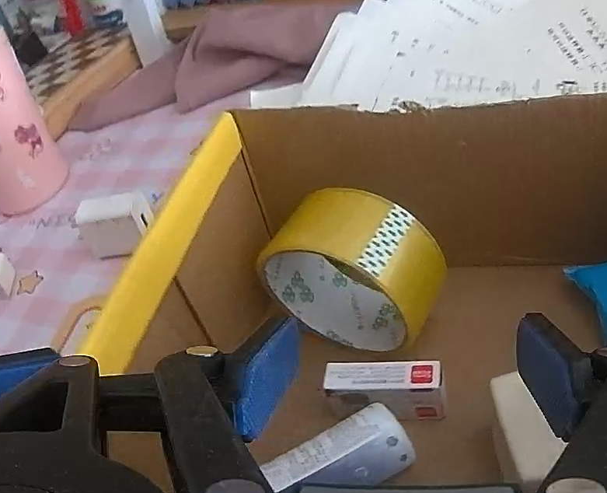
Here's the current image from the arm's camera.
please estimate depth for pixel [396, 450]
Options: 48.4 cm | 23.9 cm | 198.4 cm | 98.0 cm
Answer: 23.9 cm
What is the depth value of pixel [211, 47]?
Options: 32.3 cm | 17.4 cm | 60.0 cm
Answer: 60.0 cm
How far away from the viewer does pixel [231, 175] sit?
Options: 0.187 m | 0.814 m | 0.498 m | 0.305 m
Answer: 0.305 m
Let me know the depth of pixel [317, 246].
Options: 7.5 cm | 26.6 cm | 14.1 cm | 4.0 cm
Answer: 26.6 cm
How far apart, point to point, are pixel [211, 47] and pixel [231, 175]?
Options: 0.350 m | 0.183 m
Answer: 0.350 m
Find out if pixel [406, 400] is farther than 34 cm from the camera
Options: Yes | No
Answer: No
